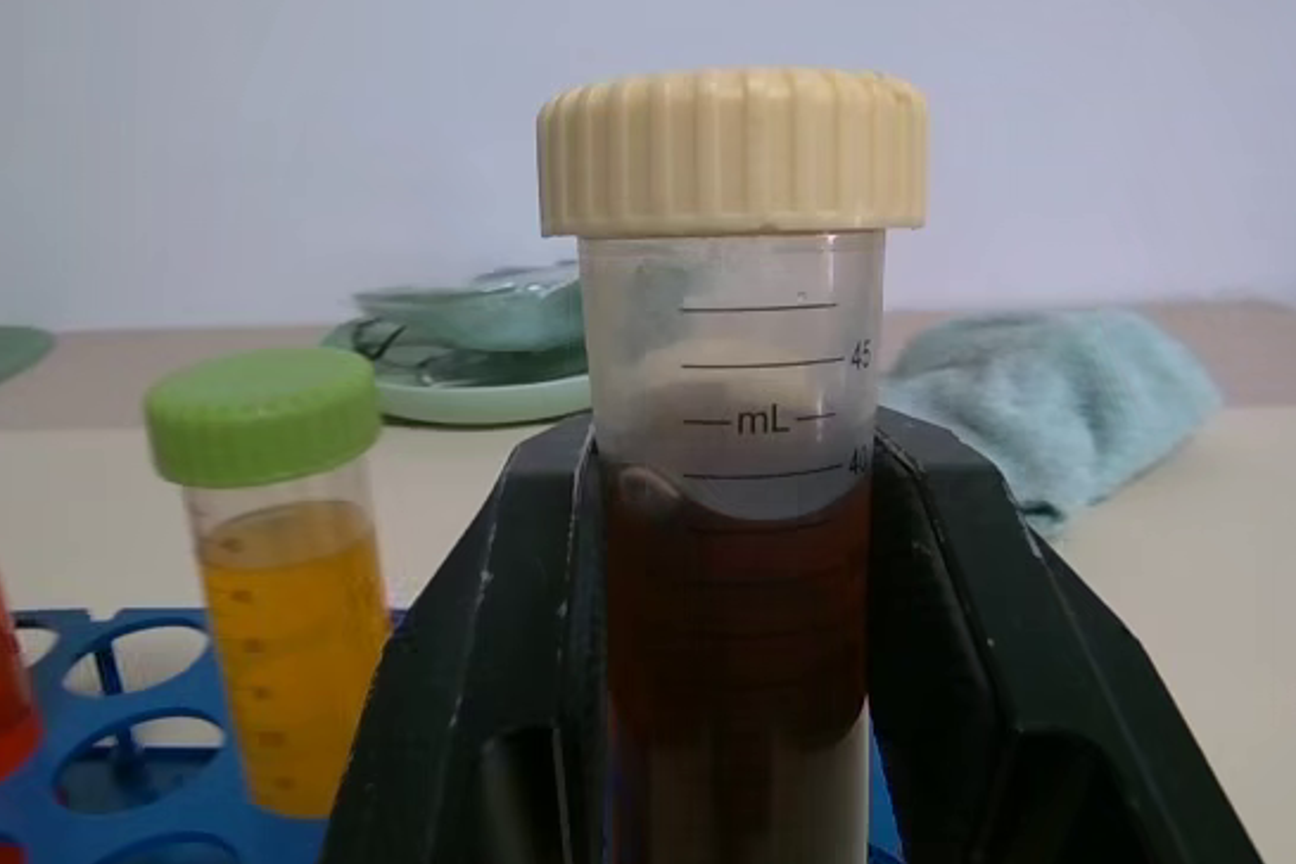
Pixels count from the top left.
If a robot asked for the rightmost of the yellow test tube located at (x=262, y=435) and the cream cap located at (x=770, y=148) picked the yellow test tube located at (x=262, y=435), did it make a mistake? yes
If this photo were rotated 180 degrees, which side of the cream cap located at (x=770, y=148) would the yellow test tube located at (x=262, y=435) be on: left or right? right
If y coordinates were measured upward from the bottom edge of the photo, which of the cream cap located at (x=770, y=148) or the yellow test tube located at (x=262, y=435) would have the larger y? the cream cap
